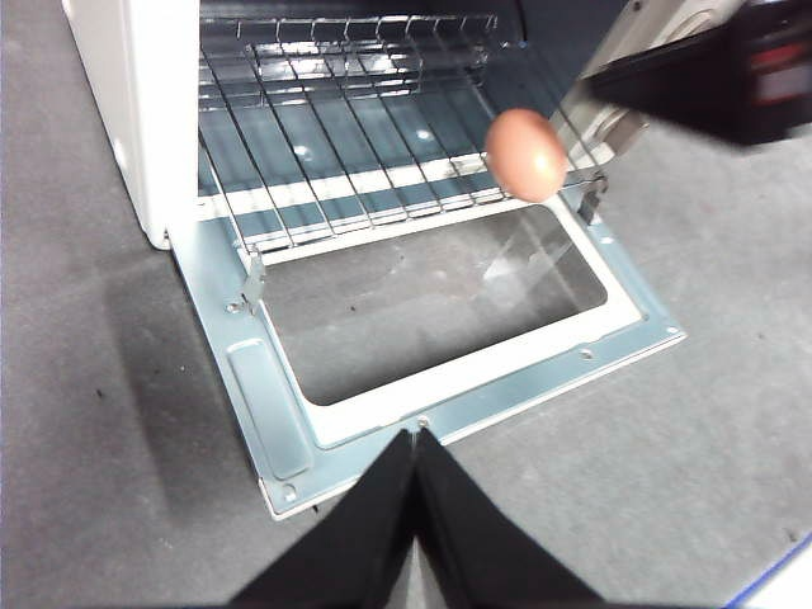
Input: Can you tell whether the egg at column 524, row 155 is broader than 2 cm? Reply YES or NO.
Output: YES
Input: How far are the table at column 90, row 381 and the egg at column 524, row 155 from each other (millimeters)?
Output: 256 mm
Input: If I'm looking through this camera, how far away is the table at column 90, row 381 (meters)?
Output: 0.30 m
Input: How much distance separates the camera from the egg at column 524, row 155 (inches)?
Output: 12 in
